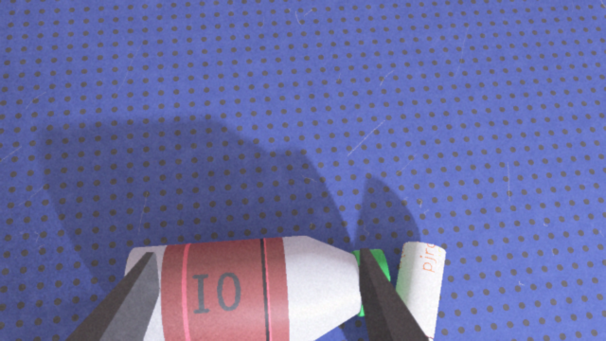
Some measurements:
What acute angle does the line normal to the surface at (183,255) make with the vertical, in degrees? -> 41°.
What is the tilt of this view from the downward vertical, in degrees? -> 21°.
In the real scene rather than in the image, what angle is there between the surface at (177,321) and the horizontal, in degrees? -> 32°.
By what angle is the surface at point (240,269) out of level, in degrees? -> 16°.
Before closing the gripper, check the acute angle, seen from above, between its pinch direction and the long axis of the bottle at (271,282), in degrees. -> 4°.
